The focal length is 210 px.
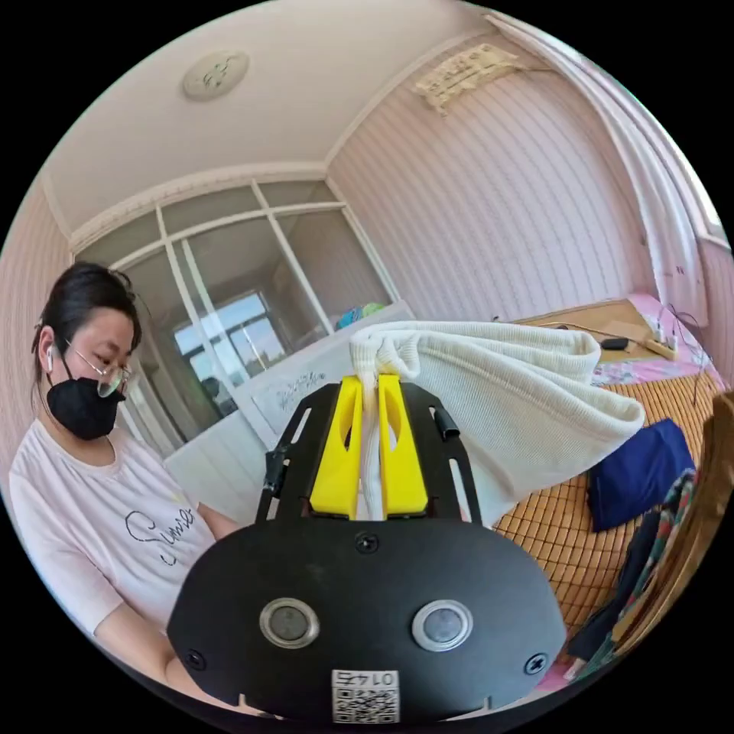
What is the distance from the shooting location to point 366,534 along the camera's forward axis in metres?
0.045

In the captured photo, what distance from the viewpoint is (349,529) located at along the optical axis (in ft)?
0.151

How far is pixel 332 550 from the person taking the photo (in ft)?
0.135

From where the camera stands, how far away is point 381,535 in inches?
1.76
